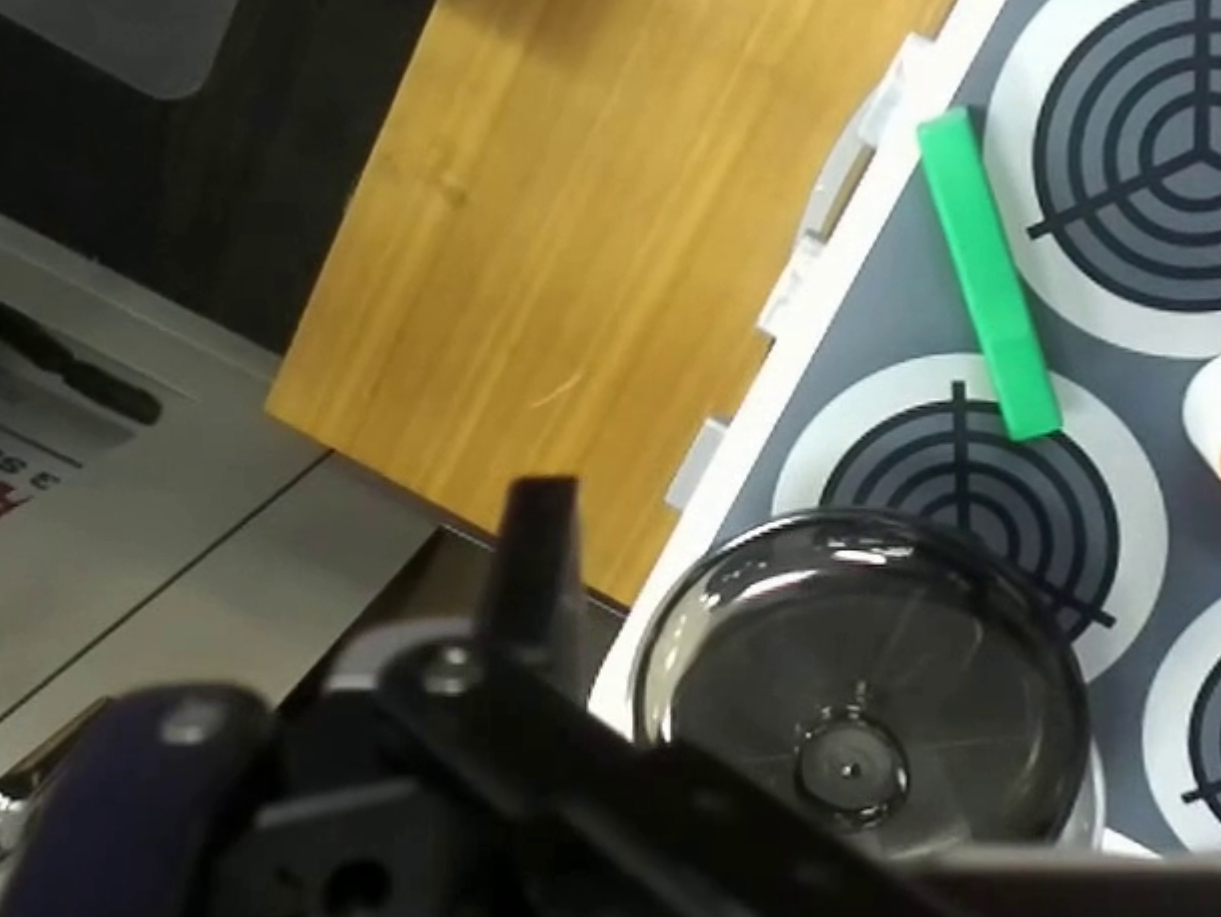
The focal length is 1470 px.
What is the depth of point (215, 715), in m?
0.106
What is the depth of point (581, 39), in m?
0.934
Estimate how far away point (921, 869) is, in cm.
9.0
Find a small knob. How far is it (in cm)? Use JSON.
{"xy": [853, 767], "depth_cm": 36.5}
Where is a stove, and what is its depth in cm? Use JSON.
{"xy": [1207, 547], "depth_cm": 43.1}
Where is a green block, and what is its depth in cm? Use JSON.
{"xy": [989, 277], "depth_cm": 39.5}
